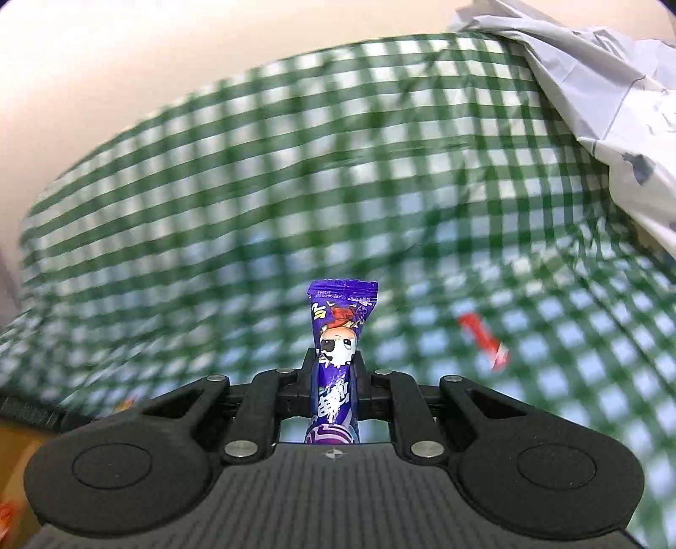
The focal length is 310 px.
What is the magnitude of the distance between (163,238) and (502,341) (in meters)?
0.526

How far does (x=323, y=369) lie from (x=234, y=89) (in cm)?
49.0

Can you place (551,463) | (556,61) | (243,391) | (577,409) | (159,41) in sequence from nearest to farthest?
(551,463) → (243,391) → (577,409) → (556,61) → (159,41)

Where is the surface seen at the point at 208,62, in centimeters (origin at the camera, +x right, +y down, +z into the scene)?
(-25.4, -44.4, 48.5)

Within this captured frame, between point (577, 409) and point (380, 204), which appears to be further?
point (380, 204)

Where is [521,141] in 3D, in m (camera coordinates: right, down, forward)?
(0.319, -0.240, 0.432)

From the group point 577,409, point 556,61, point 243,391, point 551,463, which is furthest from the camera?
point 556,61

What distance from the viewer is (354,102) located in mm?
428

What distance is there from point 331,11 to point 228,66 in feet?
0.767

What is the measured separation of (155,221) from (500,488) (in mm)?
564

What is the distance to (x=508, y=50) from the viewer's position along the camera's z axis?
394 mm

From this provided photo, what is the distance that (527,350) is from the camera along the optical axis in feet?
0.990

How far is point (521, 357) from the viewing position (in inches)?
11.74

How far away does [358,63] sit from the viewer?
41.6cm

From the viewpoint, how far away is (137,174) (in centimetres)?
45.4

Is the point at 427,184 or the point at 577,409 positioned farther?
the point at 427,184

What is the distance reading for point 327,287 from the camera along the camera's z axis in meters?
0.161

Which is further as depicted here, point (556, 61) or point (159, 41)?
point (159, 41)

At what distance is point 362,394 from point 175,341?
0.491 metres

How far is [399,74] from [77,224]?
2.169ft

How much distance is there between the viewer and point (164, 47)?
46.3 centimetres

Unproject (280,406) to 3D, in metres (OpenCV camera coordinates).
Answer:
(-0.016, 0.036, 0.088)

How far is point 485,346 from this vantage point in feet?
1.085
